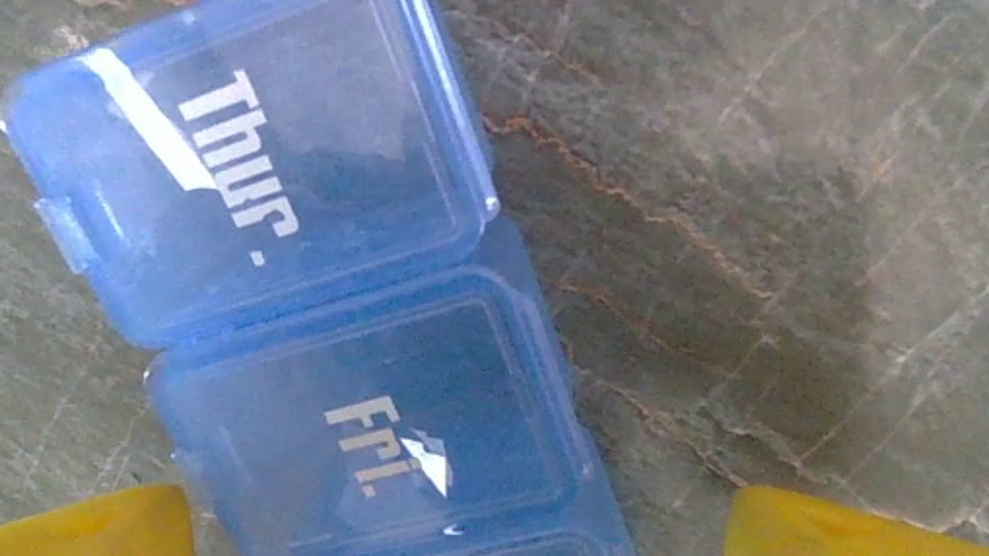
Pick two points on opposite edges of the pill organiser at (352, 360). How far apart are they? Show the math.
Real size ≈ 4.6 cm
Edge pixels: (176, 452), (545, 306)
Size in pixels = √((545 - 176)² + (452 - 306)²) = 397 px
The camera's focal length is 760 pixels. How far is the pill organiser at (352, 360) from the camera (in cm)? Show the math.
Distance = focal length × real size / size in pixels = 760 × 4.6 / 397 = 8.8 cm
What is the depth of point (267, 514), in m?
0.089
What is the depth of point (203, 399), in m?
0.085
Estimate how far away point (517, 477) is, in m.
0.085
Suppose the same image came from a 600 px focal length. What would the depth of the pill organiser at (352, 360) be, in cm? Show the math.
Distance = focal length × real size / size in pixels = 600 × 4.6 / 397 = 7.0 cm
